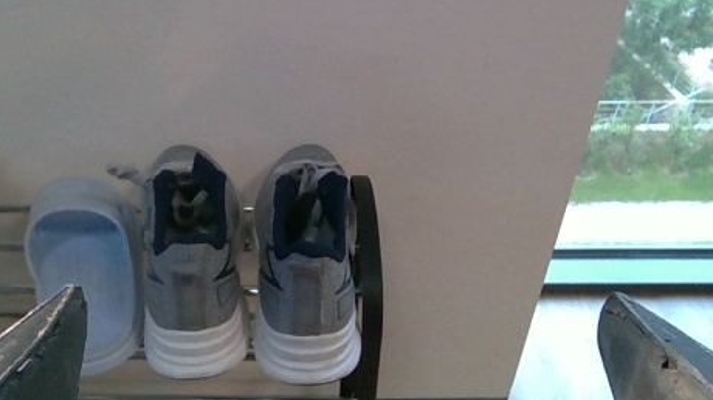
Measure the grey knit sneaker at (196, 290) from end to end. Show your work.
True size ≈ 19.6 cm
Edge pixels: (196, 148), (196, 377)
Size in pixels = 377 - 148 = 229 px
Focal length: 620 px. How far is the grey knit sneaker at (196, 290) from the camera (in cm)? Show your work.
Distance from the camera = focal length × true size / size in pixels = 620 × 19.6 / 229 = 53.1 cm
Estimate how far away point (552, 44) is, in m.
0.607
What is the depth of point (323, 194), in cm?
51.0
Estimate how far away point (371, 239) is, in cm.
54.7
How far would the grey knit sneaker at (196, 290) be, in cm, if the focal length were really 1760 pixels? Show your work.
Distance from the camera = focal length × true size / size in pixels = 1760 × 19.6 / 229 = 150.6 cm
